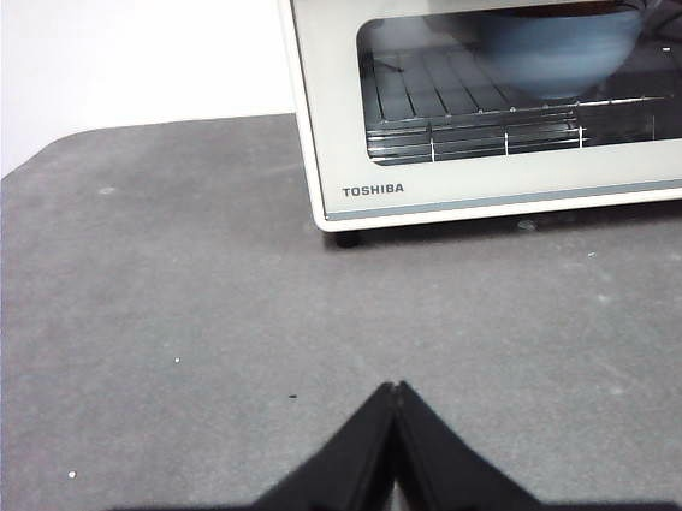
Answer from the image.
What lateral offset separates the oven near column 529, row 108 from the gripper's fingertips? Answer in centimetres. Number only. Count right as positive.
8.6

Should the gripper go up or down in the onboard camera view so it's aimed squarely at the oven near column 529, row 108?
up

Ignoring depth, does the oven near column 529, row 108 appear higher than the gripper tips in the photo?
yes

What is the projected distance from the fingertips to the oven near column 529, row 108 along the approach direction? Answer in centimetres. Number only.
26.5

